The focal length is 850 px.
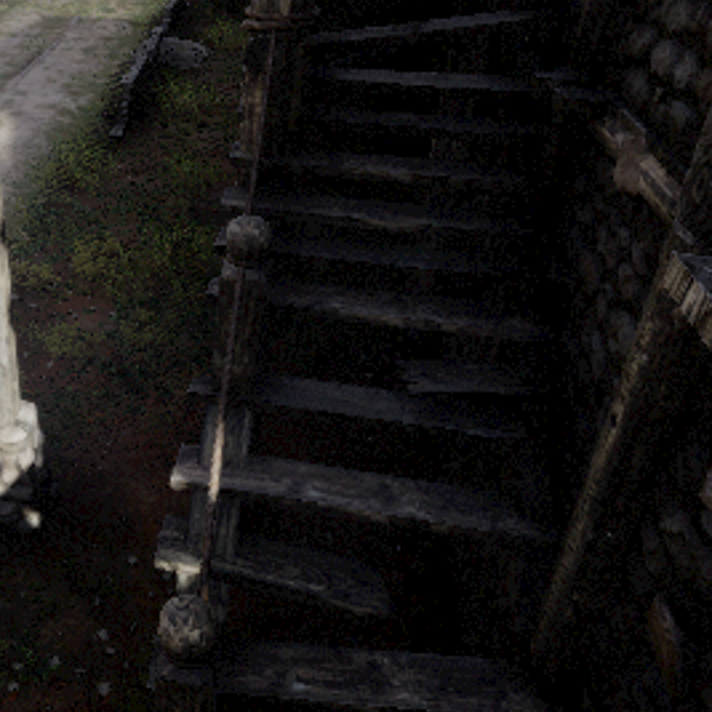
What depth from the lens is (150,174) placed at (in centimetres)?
1534

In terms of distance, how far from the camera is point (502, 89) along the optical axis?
252 inches

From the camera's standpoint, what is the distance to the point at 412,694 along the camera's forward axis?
5.12m

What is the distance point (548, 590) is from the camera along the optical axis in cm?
503

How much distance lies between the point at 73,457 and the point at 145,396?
4.16ft

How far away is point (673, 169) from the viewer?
422 centimetres

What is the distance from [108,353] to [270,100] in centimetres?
613

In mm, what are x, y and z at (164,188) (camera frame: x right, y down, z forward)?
(-3595, -3118, 15066)

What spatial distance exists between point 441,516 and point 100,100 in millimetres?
15506

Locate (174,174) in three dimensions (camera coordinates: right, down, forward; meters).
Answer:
(-3.41, -3.37, 15.12)

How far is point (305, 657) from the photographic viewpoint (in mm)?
5289

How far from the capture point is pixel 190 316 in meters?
12.1

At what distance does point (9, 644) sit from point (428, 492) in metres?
4.38

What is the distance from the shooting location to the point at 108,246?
12857mm

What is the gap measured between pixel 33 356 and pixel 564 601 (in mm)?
8123

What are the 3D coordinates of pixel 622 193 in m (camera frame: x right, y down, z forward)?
(1.32, -0.87, 4.68)

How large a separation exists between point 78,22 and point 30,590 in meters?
18.7

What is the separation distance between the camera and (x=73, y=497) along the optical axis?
354 inches
